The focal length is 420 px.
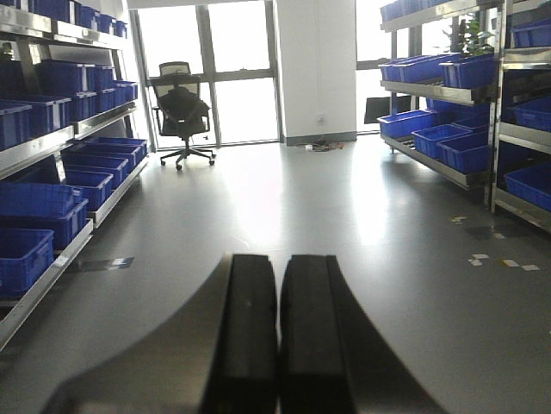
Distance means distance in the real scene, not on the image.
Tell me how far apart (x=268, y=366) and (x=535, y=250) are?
2494 mm

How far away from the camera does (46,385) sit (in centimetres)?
147.4

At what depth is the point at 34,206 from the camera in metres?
2.00

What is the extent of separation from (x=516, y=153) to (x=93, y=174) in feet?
8.79

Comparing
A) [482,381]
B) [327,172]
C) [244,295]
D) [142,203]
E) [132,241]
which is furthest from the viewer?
[327,172]

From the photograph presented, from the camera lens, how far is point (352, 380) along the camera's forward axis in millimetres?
70

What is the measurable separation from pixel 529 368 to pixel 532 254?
911 mm

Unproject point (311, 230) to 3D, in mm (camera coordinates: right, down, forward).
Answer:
(269, 265, 2619)

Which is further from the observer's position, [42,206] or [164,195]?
[164,195]

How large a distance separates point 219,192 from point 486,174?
1972mm

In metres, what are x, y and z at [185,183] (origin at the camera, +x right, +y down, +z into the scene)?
(-0.757, -0.040, 3.916)

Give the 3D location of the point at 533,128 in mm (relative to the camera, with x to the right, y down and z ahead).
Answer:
(1363, -301, 2202)

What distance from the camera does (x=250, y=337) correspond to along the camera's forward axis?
0.08 metres

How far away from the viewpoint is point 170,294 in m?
2.00

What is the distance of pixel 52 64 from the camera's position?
2347mm

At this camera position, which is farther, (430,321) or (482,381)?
(430,321)

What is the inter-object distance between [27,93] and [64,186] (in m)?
0.67

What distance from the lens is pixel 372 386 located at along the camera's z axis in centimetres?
6.9

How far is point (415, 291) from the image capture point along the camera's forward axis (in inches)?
73.59

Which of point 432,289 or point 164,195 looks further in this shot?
point 164,195

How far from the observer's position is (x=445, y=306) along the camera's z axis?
5.739ft

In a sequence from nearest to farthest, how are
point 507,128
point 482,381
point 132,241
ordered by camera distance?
1. point 482,381
2. point 507,128
3. point 132,241
